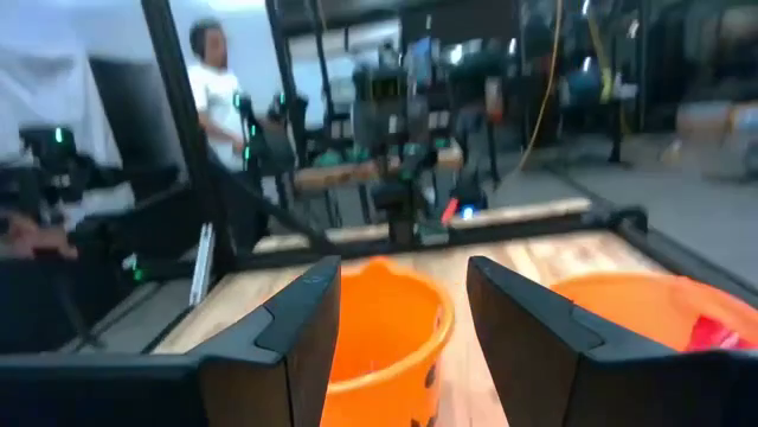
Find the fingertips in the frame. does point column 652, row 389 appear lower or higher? lower
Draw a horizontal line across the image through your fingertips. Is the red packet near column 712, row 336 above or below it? below
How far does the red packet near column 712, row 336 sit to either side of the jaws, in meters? right: 0.236 m
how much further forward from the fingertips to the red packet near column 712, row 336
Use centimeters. approximately 13.6 cm
